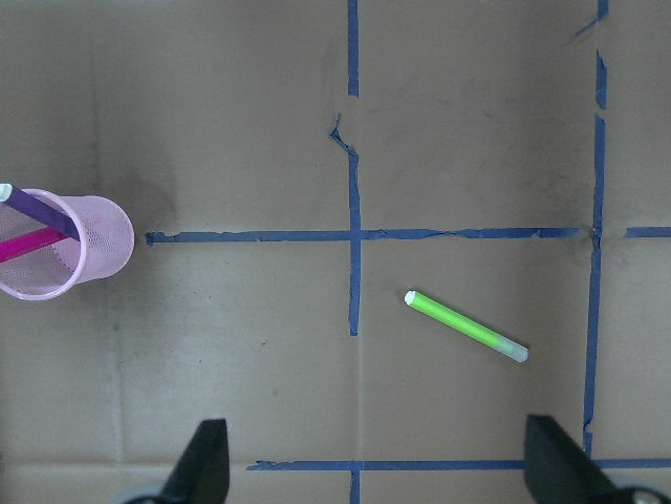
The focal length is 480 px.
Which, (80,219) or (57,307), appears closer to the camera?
(80,219)

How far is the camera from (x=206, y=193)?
48.0 centimetres

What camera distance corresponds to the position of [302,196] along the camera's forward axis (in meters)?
0.48

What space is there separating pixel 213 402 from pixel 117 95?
321mm

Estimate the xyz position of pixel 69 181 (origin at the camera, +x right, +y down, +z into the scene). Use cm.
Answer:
(-26.9, -6.7, 48.0)

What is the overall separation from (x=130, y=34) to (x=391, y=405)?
448 millimetres

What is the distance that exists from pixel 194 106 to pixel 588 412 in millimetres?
501

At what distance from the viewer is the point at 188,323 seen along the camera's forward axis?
0.49 meters

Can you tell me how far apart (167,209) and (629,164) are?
1.497 feet

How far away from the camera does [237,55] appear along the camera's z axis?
0.47m

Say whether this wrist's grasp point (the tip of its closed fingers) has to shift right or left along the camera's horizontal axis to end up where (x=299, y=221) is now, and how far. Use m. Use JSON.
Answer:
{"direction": "left", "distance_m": 0.053}

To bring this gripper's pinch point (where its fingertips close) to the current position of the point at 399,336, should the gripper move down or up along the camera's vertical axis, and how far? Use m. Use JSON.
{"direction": "down", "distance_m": 0.028}

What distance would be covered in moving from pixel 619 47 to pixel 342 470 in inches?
19.71

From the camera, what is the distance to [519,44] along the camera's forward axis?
463 millimetres

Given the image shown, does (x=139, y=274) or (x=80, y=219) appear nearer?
(x=80, y=219)

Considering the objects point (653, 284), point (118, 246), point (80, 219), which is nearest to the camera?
point (80, 219)

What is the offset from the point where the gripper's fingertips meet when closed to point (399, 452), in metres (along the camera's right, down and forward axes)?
(0.050, 0.149, 0.341)

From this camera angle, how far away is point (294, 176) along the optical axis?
0.48m

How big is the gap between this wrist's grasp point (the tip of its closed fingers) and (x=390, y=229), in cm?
33.3

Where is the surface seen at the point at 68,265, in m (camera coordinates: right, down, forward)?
(-0.273, 0.016, 0.485)

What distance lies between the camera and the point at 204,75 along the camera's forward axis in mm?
469

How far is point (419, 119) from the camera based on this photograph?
1.544ft

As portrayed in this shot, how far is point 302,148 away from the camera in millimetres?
475

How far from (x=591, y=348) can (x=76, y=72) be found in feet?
1.90

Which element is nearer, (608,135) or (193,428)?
(608,135)

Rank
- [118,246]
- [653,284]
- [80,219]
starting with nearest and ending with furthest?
[80,219] < [118,246] < [653,284]

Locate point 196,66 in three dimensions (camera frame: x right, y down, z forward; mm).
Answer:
(-140, -176, 469)
